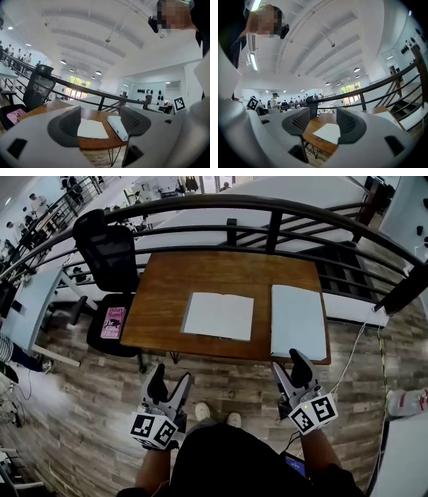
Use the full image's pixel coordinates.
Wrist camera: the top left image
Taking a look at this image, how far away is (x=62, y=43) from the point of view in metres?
3.244

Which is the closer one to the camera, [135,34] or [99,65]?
[135,34]

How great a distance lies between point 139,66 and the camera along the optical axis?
237.5 cm

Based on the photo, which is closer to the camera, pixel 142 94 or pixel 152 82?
pixel 152 82

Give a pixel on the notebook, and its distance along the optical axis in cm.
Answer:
(91,128), 37.5 cm

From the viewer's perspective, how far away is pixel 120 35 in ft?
6.451

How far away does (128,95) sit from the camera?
4.685 meters

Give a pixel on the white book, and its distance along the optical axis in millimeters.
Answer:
(118, 128), 400 millimeters

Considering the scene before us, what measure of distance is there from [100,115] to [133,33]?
3192mm

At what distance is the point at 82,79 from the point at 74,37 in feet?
15.683

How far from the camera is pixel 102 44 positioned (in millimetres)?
3113

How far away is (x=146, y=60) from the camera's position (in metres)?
2.051

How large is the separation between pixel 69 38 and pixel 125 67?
14.711 feet

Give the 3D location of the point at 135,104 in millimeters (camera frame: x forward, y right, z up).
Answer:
(4044, 2377, -1645)

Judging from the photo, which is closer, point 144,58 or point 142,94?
point 144,58

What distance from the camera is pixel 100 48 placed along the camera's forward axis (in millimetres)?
3451

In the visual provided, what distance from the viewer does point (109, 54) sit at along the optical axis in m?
3.919

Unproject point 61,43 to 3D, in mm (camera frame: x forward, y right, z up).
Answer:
(3284, -3742, 3442)

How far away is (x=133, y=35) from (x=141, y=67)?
1.554 meters
